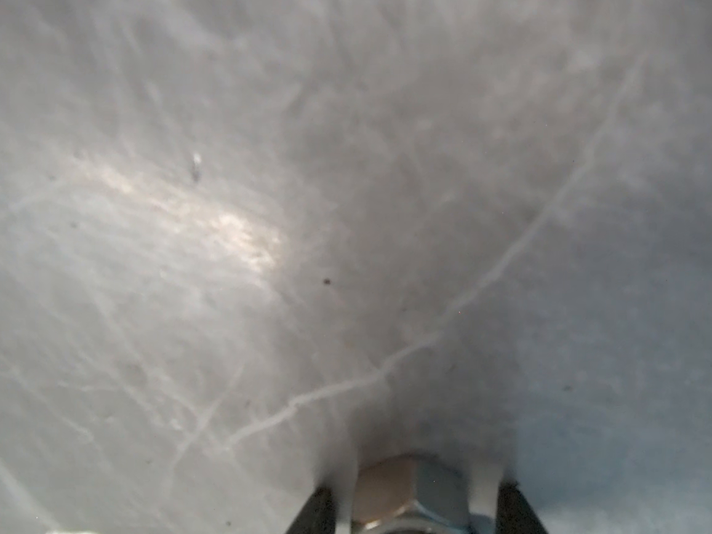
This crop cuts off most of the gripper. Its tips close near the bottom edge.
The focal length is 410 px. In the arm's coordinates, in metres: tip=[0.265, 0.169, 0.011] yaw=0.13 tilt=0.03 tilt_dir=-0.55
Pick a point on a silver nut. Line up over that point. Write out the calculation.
Silver nut: pixel (410, 507)
Spot straight below the gripper: (420, 513)
Error right in the picture ≈ -0.002 m
Error up in the picture ≈ 0.015 m
Picture right, in the arm's axes = (cos(yaw), sin(yaw)) = (cos(0.13), sin(0.13)) = (0.992, 0.130)
Picture up, in the arm's axes = (-sin(yaw), cos(yaw)) = (-0.130, 0.992)
Move = error right × picture right + error up × picture up = -0.002 × (0.992, 0.130) + 0.015 × (-0.130, 0.992) = (-0.004, 0.015) m
Goal = tip + move = (0.265, 0.169) + (-0.004, 0.015) = (0.261, 0.184) m
Distance to move = √((-0.004)² + 0.015²) = 0.016 m
Already lined up (within 0.02 m)? 0.016 < 0.02, so yes
